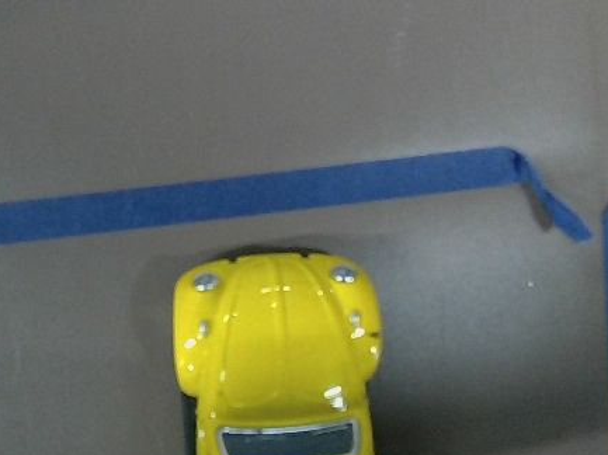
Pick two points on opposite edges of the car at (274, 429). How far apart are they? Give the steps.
Physical size: about 3.9 cm
Endpoints: (194, 431), (372, 428)
Apparent size = sqrt((372 - 194)^2 + (431 - 428)^2) = 178 px
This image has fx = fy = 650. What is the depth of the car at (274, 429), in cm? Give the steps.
Distance = focal length * physical size / apparent size = 650 * 3.9 / 178 = 14.2 cm
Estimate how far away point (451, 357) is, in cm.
17.6
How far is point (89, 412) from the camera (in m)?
0.171
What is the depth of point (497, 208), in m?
0.172
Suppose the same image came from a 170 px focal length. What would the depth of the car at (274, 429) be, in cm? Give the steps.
Distance = focal length * physical size / apparent size = 170 * 3.9 / 178 = 3.7 cm
